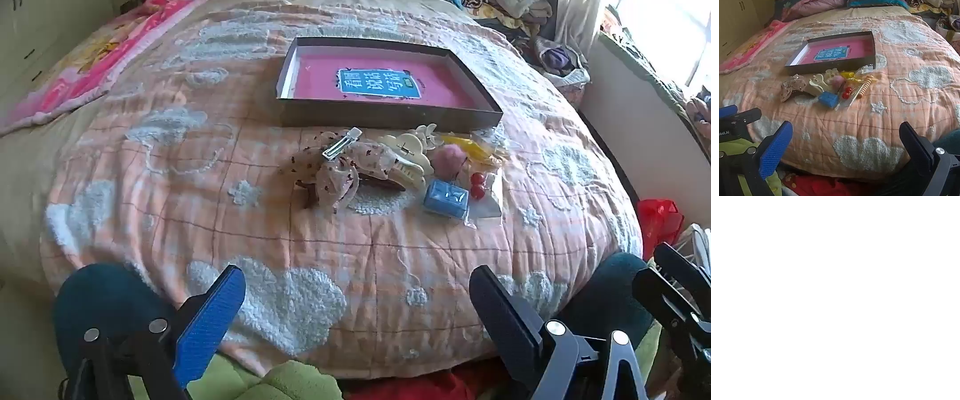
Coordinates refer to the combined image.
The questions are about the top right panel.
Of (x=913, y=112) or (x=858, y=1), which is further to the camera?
(x=858, y=1)

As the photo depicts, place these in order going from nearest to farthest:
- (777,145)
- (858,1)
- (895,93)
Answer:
(777,145) → (895,93) → (858,1)

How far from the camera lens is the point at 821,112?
12.26 inches

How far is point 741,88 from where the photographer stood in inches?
18.35

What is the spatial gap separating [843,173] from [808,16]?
1.53 m

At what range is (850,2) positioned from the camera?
1.09m

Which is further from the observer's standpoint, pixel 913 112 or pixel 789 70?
pixel 789 70

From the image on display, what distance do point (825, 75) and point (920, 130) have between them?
28.7 cm

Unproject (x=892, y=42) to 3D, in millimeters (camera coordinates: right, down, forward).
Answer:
(210, -219, 460)

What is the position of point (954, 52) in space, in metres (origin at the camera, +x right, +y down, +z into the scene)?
(0.451, -0.166, 0.341)

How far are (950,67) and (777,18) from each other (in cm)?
174.8

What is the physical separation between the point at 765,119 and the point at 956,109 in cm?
50.8

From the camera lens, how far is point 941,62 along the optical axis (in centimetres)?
32.2

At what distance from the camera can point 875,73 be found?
0.35 m

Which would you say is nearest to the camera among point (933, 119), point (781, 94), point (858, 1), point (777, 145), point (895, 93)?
point (777, 145)

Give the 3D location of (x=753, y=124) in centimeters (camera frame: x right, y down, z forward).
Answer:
(-26.5, 8.8, 33.7)

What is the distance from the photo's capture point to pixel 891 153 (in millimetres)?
234

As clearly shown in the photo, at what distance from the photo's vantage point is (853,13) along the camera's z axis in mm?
961

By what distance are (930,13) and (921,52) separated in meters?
1.46

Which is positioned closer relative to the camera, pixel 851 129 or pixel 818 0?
pixel 851 129

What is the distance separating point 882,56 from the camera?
0.40 m

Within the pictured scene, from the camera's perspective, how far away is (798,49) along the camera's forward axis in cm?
50.5

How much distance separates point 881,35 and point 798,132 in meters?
0.51
